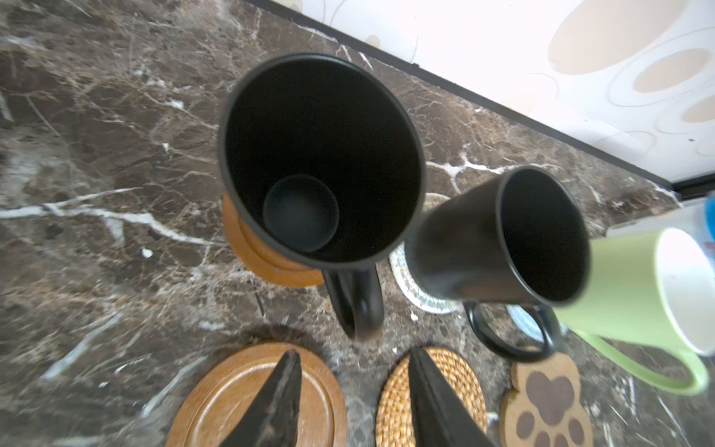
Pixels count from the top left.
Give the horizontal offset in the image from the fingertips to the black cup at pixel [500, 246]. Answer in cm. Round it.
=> 8 cm right
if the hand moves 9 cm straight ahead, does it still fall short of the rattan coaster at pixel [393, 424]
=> no
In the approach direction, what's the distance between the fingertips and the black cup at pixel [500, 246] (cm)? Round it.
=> 5 cm
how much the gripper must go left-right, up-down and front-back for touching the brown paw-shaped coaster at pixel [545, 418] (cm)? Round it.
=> 18 cm right, 18 cm down, 7 cm forward
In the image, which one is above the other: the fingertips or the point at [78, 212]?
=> the point at [78, 212]
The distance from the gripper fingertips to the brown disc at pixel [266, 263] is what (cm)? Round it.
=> 11 cm
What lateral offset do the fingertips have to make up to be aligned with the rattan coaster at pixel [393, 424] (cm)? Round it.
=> 3 cm right
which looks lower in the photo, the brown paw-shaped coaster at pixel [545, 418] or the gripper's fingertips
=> the brown paw-shaped coaster at pixel [545, 418]
